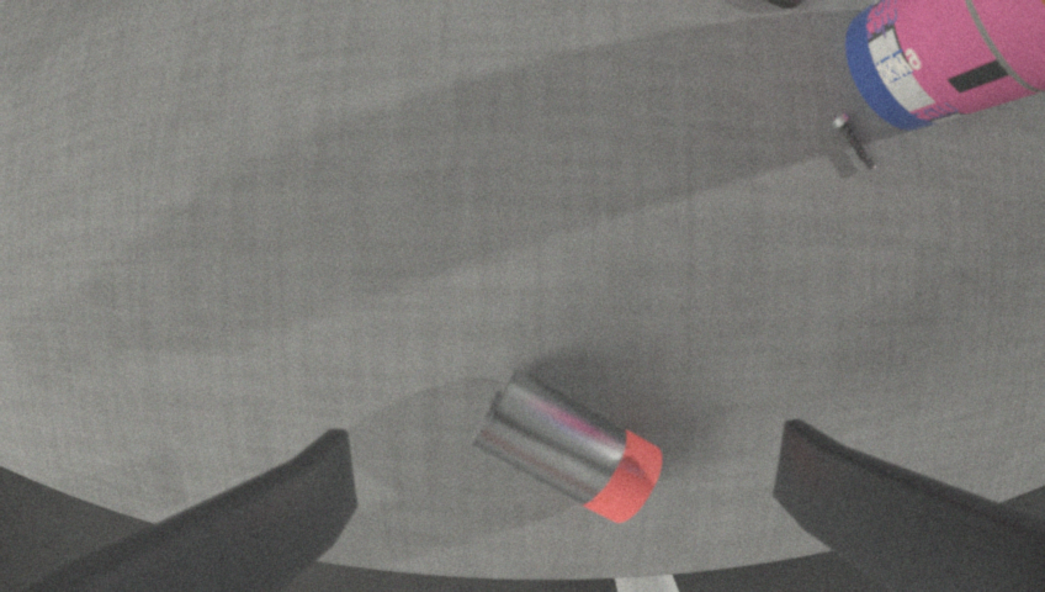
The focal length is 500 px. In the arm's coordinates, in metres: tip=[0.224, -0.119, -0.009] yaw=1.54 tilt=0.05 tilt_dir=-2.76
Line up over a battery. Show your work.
Battery: at (567, 447)
Going straight down, the gripper lands at: (568, 449)
Offset right in the image ≈ 0.000 m
Offset up in the image ≈ 0.001 m
Image right, in the arm's axes = (cos(yaw), sin(yaw)) = (cos(1.54), sin(1.54)) = (0.031, 1.000)
Image up, in the arm's axes = (-sin(yaw), cos(yaw)) = (-1.000, 0.031)
Move = offset right × image right + offset up × image up = 0.000 × (0.031, 1.000) + 0.001 × (-1.000, 0.031) = (-0.001, 0.000) m
Goal = tip + move = (0.224, -0.119) + (-0.001, 0.000) = (0.223, -0.119) m
Length of the move = √((-0.001)² + 0.000²) = 0.001 m
Lined up to begin with (within 0.02 m)? 0.001 < 0.02, so yes
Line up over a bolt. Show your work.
Bolt: at (852, 138)
Going straight down, the gripper lands at: (568, 449)
Offset right in the image ≈ 0.099 m
Offset up in the image ≈ 0.091 m
Image right, in the arm's axes = (cos(yaw), sin(yaw)) = (cos(1.54), sin(1.54)) = (0.031, 1.000)
Image up, in the arm's axes = (-sin(yaw), cos(yaw)) = (-1.000, 0.031)
Move = offset right × image right + offset up × image up = 0.099 × (0.031, 1.000) + 0.091 × (-1.000, 0.031) = (-0.088, 0.102) m
Goal = tip + move = (0.224, -0.119) + (-0.088, 0.102) = (0.136, -0.017) m
Length of the move = √((-0.088)² + 0.102²) = 0.135 m
Lined up to begin with (within 0.02 m)? 0.135 ≥ 0.02, so no
